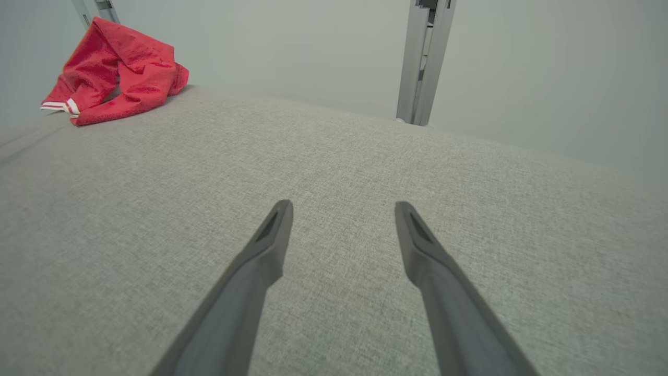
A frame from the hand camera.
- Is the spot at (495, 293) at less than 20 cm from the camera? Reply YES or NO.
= YES
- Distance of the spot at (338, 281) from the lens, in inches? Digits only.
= 6
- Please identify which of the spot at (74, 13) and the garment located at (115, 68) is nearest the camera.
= garment located at (115, 68)
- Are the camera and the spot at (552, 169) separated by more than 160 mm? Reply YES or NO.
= YES
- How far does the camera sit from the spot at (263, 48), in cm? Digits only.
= 67
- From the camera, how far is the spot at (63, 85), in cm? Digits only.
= 39
